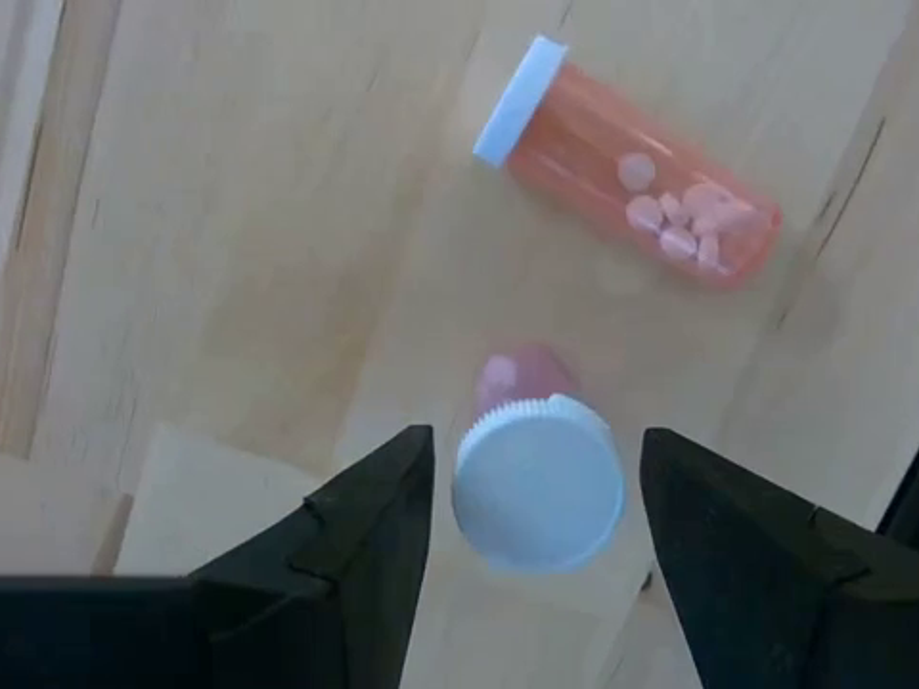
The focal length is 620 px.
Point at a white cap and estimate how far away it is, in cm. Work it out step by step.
Location: (537, 469)
Edge pixels: (537, 400), (537, 571)
Span in the image = 571 − 400 = 171 px
True span ≈ 2.8 cm
Distance from the camera = focal length × true span / span in the image = 620 × 2.8 / 171 = 10.2 cm
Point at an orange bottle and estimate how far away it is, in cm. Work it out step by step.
Location: (575, 142)
Edge pixels: (604, 229), (661, 127)
Span in the image = √((661 − 604)² + (229 − 127)²) = 117 px
True span ≈ 2.8 cm
Distance from the camera = focal length × true span / span in the image = 620 × 2.8 / 117 = 14.8 cm
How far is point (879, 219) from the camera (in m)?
0.155
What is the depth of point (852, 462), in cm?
17.0
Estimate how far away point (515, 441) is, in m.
0.093
